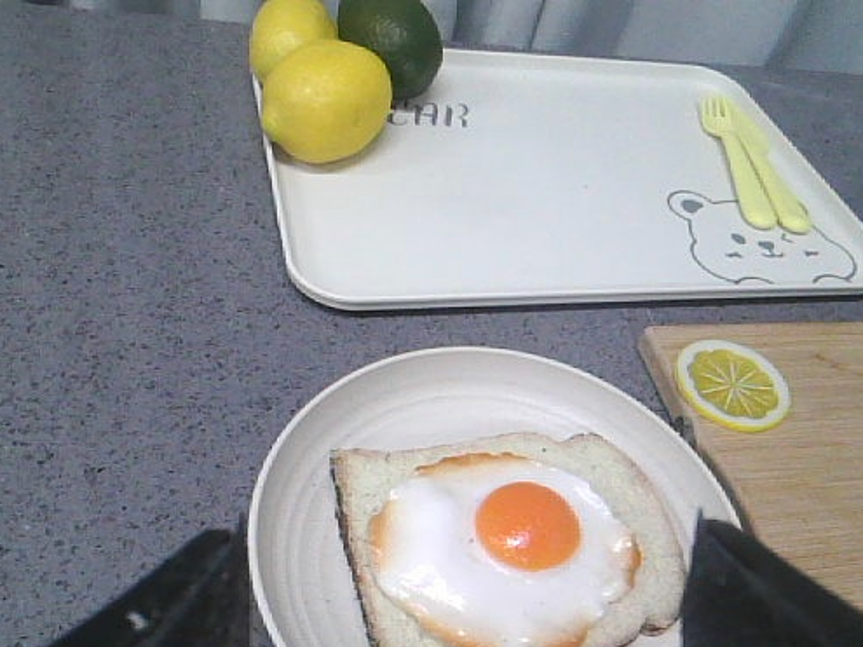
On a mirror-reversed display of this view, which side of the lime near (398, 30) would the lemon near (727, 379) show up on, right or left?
Left.
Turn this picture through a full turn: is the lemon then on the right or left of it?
Right.
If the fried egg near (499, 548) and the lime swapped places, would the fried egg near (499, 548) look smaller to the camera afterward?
Yes.
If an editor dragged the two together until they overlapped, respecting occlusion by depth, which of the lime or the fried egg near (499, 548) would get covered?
The lime.
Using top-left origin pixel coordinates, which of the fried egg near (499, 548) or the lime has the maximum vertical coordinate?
The fried egg.
